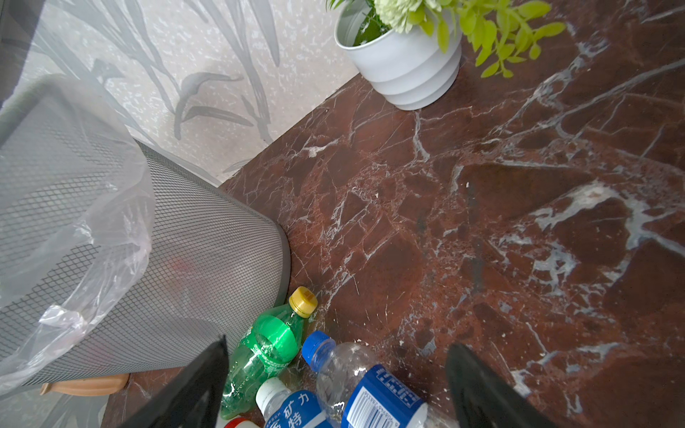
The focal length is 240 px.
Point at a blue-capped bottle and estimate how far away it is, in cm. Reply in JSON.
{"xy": [365, 398], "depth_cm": 17.8}
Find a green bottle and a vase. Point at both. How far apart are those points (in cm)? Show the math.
Green bottle: pixel (267, 350), depth ≈ 25.7 cm
Vase: pixel (403, 63), depth ≈ 24.4 cm
Gap across the image ≈ 31.2 cm
Depth gap = 25.7 - 24.4 = 1.3 cm
Straight-line distance = sqrt(gap across the image^2 + depth gap^2) = sqrt(31.2^2 + 1.3^2) = 31.2 cm
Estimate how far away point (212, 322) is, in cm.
27.6
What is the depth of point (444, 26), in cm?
18.2
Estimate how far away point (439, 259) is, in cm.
23.5
